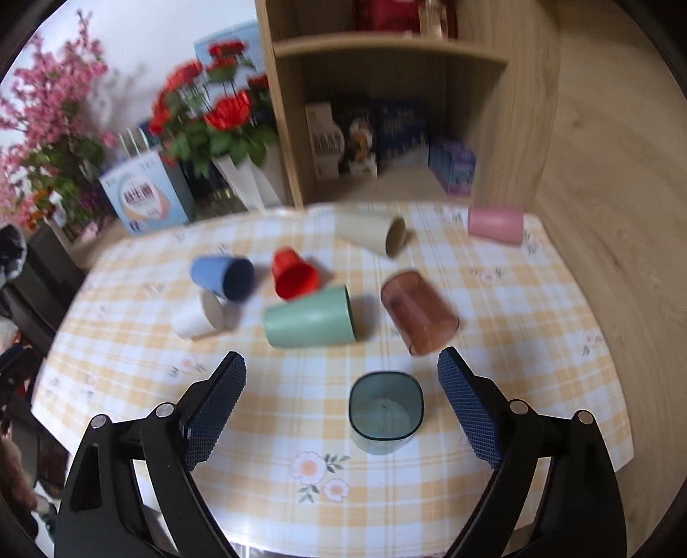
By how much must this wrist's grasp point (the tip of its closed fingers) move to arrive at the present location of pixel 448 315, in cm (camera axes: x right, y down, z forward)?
(12.1, -0.4, 14.8)

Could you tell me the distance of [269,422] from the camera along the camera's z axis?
27.7 centimetres

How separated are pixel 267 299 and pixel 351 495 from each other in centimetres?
30.2

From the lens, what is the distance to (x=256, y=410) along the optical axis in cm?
28.7

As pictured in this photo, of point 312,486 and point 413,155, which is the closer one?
point 312,486

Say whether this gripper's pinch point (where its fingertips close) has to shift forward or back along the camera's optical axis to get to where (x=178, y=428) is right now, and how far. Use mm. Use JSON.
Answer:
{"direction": "back", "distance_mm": 65}

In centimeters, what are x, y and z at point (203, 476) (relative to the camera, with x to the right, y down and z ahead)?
(-16.4, 23.0, 22.7)

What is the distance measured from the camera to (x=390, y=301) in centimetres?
32.6

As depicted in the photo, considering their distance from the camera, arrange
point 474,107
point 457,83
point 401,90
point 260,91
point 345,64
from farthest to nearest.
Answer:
point 401,90, point 345,64, point 457,83, point 474,107, point 260,91

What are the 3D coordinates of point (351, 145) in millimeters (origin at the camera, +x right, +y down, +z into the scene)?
(31, -368, 629)

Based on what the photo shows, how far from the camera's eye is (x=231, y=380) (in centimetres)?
9.8

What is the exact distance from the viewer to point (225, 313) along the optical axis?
1.290 ft

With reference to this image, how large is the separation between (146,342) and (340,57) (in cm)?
83.8

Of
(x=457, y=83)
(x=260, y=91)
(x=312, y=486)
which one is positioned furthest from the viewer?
(x=457, y=83)

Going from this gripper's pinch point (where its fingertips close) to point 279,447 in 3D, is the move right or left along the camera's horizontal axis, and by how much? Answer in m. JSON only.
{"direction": "left", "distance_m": 0.068}

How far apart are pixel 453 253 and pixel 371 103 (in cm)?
44.5

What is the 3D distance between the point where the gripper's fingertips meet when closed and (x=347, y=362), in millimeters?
204

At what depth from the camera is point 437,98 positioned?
24.27 inches

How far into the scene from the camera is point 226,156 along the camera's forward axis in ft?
1.43

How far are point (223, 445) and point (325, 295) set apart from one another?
0.23 m

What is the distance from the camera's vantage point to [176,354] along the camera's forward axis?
34.7 cm

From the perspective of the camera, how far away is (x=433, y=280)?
0.40 metres

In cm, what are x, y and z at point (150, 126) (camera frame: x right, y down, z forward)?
(-34.5, -29.2, 32.8)

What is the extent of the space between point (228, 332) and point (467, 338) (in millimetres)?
342

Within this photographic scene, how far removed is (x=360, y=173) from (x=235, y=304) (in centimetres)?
50.0

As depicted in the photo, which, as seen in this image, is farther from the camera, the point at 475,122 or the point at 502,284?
the point at 475,122

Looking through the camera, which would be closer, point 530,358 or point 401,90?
point 530,358
